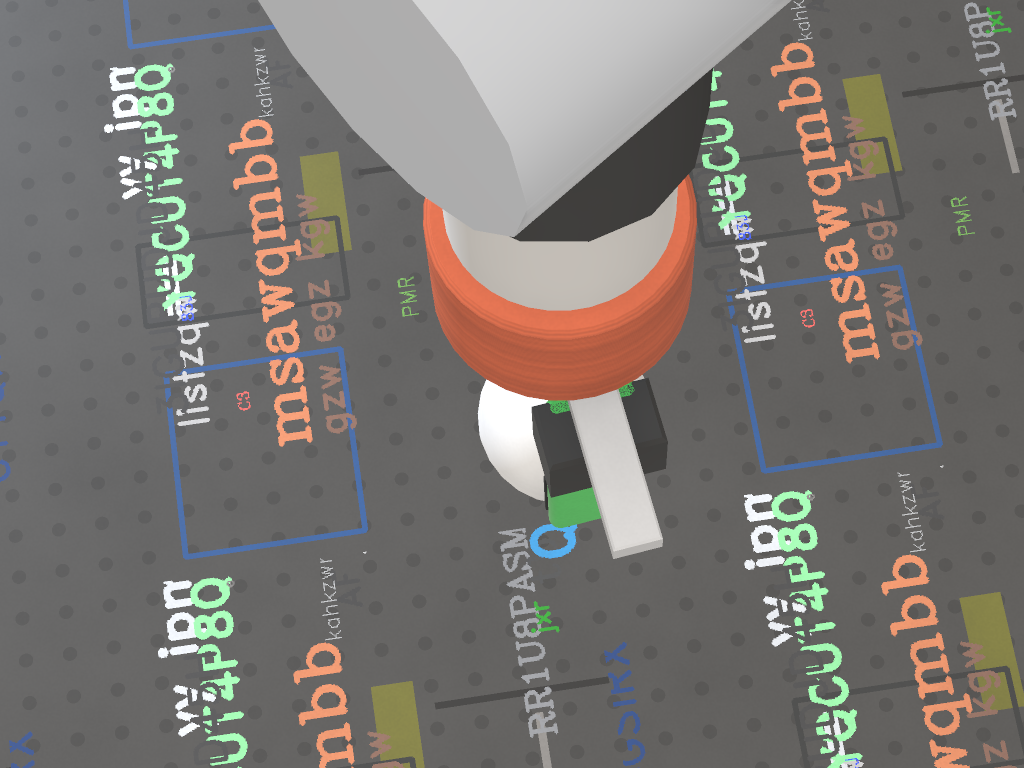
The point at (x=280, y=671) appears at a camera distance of 74.3 cm.
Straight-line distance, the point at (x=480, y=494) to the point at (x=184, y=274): 11.7 cm.
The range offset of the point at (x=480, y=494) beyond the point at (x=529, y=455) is 13.3 cm.
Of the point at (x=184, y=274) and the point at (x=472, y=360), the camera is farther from the point at (x=184, y=274).
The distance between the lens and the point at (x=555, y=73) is 39.9 cm.
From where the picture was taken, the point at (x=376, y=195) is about 79.9 cm away.
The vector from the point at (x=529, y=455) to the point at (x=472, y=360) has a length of 7.4 cm.
